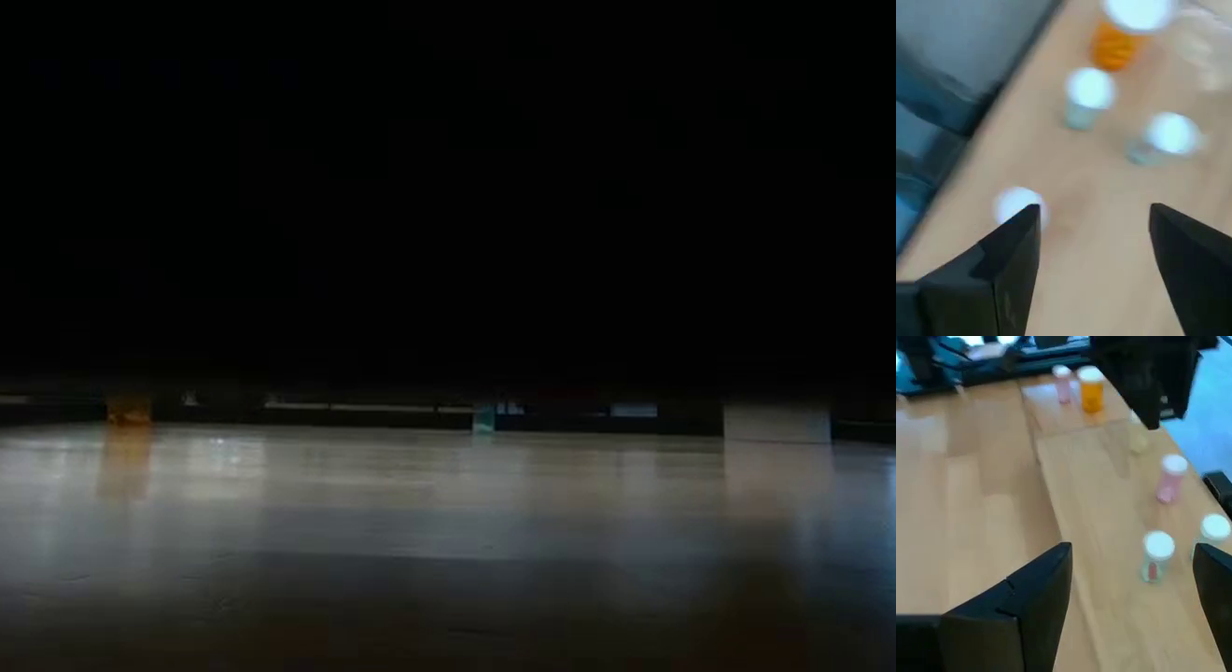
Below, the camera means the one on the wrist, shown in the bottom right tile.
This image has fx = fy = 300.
If I wanted my jaws lined up with the pinkish bottle located at [1172, 479], how far would I slide sideways?
=> 2.5in right.
hmm, the small white-capped bottle located at [1157, 557]... left of my hand or right?
=> Right.
What advance is still needed to bring the fingertips level with the pinkish bottle located at [1172, 479]?
=> Around 9.1in.
